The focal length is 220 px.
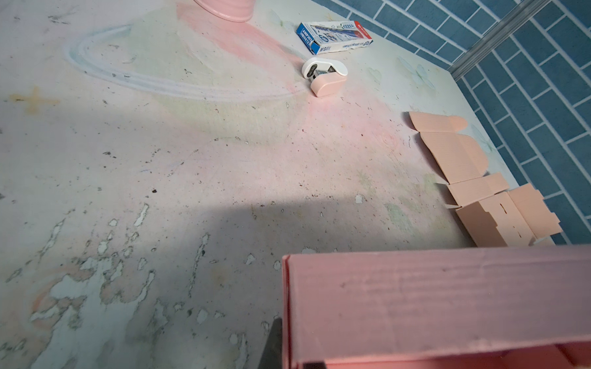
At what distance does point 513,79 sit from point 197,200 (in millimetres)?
866

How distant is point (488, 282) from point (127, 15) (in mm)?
345

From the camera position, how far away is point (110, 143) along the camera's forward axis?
0.547 ft

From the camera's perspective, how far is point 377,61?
1.576 ft

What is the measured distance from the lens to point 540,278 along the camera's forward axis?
0.09 meters

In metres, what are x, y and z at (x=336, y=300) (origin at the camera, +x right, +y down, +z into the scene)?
(0.014, 0.038, 0.076)

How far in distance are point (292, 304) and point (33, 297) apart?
0.481ft

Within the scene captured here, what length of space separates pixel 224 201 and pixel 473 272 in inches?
6.49

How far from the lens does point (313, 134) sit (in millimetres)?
280

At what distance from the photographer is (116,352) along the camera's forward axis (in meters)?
0.12

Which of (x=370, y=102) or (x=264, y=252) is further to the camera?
(x=370, y=102)

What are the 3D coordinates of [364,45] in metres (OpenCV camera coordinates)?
(0.140, -0.262, 0.474)

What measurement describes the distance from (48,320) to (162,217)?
7.5cm

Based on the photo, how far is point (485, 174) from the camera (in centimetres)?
48.4

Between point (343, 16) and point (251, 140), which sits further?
point (343, 16)

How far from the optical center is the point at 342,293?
0.08m

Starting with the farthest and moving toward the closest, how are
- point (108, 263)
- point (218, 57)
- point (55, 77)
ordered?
point (218, 57), point (55, 77), point (108, 263)

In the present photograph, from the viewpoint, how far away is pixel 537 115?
0.60 metres

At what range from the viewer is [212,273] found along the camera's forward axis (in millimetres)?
157

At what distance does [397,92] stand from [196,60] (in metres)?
0.38

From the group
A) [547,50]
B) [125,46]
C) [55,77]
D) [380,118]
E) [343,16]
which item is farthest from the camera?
[547,50]

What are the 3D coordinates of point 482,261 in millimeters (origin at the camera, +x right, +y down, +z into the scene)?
(77, 30, 92)

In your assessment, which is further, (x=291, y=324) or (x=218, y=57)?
(x=218, y=57)
